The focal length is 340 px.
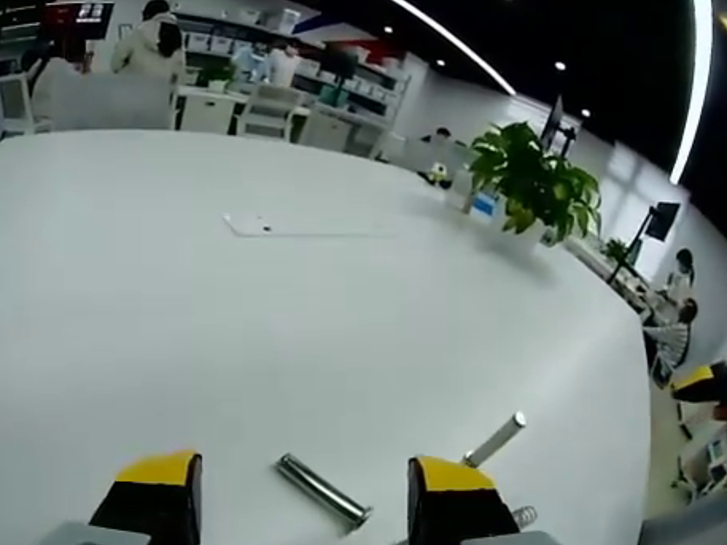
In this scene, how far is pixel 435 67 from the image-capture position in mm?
6509

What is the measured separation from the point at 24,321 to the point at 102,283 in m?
0.08

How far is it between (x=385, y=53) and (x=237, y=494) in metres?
7.36

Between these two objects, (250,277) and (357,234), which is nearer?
(250,277)

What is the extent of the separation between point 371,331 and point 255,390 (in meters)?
0.14

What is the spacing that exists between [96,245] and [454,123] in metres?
7.18

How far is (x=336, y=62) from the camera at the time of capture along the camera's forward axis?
3.64 meters

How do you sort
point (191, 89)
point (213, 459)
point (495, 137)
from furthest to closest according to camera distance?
1. point (191, 89)
2. point (495, 137)
3. point (213, 459)

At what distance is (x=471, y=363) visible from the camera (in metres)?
0.34

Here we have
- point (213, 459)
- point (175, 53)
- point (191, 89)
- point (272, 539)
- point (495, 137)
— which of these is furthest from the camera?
point (191, 89)

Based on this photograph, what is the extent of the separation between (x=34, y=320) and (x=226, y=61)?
5648 millimetres

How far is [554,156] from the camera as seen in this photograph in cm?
69.9

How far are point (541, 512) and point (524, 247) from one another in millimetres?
716

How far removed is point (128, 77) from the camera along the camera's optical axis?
0.74 meters

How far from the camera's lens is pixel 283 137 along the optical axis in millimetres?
2855

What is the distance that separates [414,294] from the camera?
0.41 metres

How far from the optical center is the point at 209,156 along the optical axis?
2.059 ft

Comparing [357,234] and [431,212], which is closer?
[357,234]

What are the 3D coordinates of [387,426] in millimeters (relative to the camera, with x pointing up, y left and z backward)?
(-109, -20, -222)

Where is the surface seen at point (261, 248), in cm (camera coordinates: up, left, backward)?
(2.8, 11.5, -36.9)

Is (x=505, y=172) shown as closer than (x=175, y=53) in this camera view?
Yes

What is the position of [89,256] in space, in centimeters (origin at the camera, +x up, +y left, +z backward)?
(2.2, 25.5, -24.1)

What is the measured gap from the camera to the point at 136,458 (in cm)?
12.8
